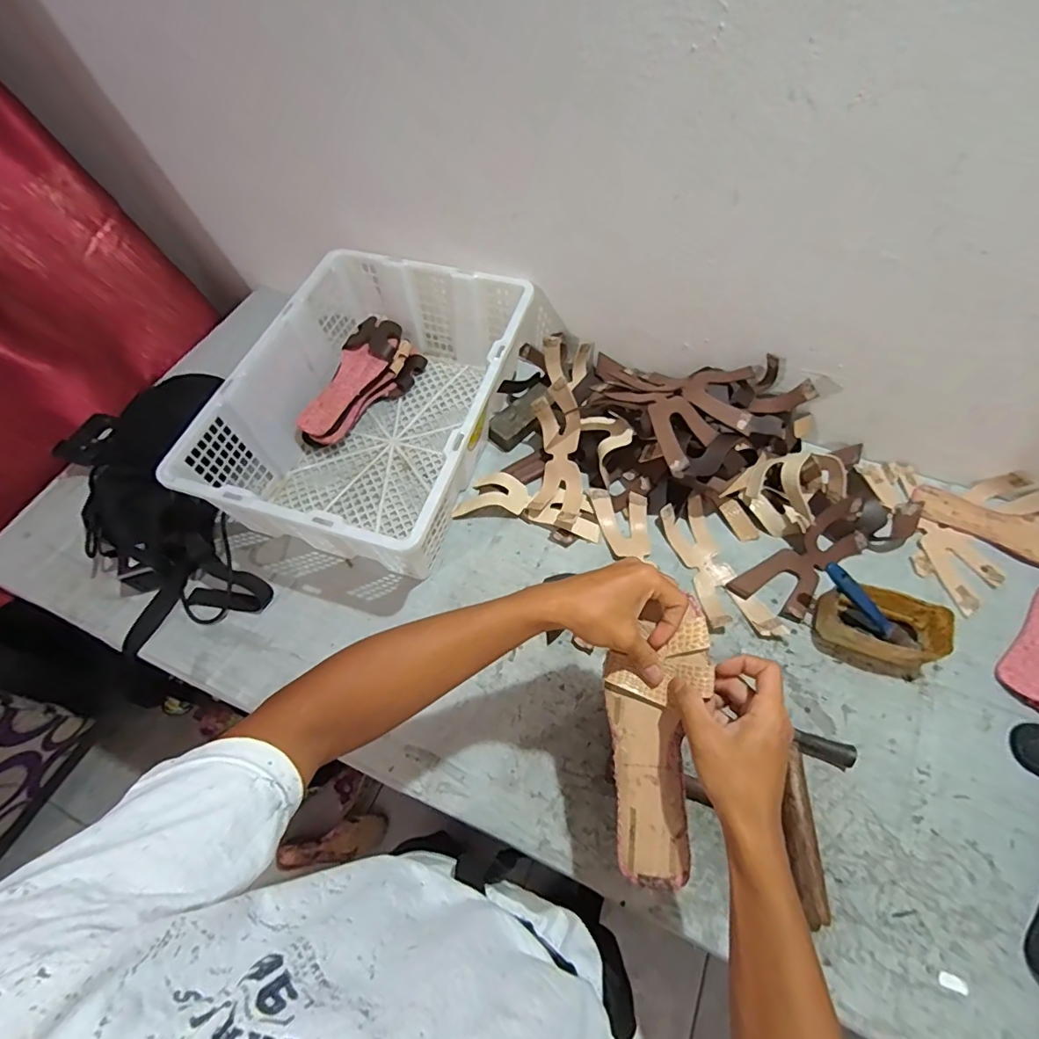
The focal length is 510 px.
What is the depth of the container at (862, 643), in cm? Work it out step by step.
Opposite edges: (812, 613), (953, 649)
Physical size ≈ 18.1 cm
Size in the image = √((953 - 812)² + (649 - 613)²) = 146 px
Depth = focal length · physical size / size in the image = 510 · 18.1 / 146 = 63.2 cm
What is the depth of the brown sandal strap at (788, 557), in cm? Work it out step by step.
Opposite edges: (735, 596), (861, 501)
Physical size ≈ 21.1 cm
Size in the image = √((861 - 735)² + (596 - 501)²) = 158 px
Depth = focal length · physical size / size in the image = 510 · 21.1 / 158 = 68.1 cm
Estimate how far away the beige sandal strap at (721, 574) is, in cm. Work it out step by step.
Opposite edges: (670, 504), (758, 635)
Physical size ≈ 21.8 cm
Size in the image = √((758 - 670)² + (635 - 504)²) = 158 px
Depth = focal length · physical size / size in the image = 510 · 21.8 / 158 = 70.4 cm
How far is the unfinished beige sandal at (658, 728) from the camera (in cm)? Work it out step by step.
Opposite edges: (684, 613), (684, 885)
Physical size ≈ 23.5 cm
Size in the image = 885 - 613 = 272 px
Depth = focal length · physical size / size in the image = 510 · 23.5 / 272 = 44.1 cm
